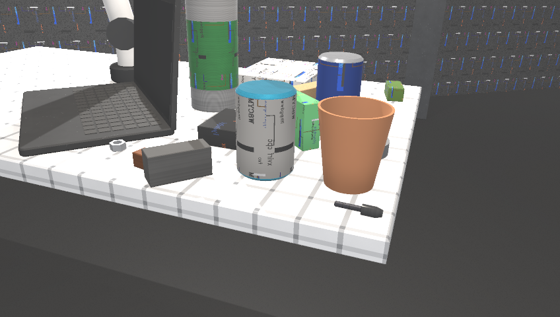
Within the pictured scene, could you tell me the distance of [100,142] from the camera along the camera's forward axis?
0.61m

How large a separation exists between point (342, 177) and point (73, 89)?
60.0 centimetres

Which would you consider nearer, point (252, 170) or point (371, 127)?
point (371, 127)

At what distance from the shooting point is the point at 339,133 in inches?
18.41

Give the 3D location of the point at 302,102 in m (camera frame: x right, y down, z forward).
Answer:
(0.032, -0.077, 0.595)

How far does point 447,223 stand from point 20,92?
5.195 feet

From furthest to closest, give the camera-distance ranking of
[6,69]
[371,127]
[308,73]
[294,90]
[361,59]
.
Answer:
[6,69], [308,73], [361,59], [294,90], [371,127]

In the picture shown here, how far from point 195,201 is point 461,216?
1.62 metres

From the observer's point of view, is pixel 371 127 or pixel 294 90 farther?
pixel 294 90

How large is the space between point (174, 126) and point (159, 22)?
16.6cm

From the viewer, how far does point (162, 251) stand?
5.156 feet

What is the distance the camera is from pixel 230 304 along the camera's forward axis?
4.377 feet

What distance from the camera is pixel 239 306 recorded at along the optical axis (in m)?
1.33

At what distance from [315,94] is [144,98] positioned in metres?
0.32

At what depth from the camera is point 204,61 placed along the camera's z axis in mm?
730

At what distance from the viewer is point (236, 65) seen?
0.76 meters

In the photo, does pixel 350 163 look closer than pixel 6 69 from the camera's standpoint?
Yes

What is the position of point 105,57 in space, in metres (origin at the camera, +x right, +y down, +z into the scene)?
(-0.478, -0.278, 1.175)

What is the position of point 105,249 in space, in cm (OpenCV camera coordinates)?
(-63.6, 33.5, 157.0)

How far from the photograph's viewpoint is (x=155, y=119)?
0.69 m

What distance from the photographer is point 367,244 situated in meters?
0.43

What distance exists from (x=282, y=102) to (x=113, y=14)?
0.57m

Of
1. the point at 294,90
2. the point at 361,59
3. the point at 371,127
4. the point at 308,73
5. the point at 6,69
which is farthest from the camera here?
the point at 6,69
